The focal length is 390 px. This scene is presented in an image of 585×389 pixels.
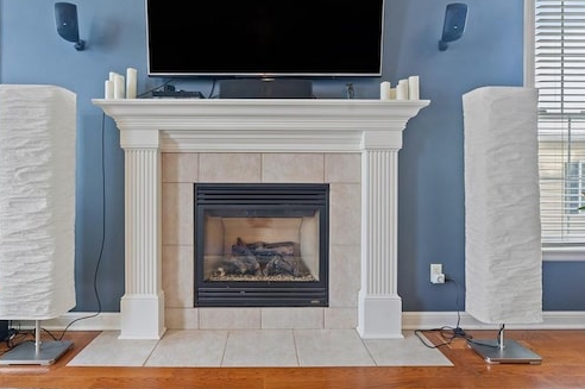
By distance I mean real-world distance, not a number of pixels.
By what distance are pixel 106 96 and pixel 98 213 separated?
27.5 inches

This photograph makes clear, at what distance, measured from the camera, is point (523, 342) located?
2.30 m

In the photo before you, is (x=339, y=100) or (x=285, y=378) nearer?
(x=285, y=378)

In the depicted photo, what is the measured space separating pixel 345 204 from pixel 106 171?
1455 millimetres

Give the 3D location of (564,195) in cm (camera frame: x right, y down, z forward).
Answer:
(170, 0, 259)

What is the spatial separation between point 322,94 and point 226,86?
0.59 meters

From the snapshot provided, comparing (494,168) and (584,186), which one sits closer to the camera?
(494,168)

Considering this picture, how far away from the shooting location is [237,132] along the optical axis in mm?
2217

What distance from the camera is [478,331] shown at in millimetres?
2439

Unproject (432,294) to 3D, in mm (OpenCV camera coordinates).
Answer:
(843, 606, 2461)

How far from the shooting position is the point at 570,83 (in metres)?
2.54

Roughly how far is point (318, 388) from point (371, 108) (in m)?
1.43

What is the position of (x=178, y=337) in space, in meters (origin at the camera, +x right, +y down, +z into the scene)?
(-0.64, 0.80, 2.18)

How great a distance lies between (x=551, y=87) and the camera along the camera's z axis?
2531 mm

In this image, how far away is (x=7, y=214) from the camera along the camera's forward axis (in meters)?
1.79

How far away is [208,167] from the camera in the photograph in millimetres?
2280

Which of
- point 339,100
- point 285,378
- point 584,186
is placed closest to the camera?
point 285,378

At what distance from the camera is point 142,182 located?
2.14 metres

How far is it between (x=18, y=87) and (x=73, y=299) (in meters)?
1.09

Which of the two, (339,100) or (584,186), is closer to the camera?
(339,100)

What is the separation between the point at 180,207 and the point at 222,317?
695mm

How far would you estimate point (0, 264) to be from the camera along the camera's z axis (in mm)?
1790

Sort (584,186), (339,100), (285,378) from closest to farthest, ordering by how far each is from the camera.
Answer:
(285,378)
(339,100)
(584,186)
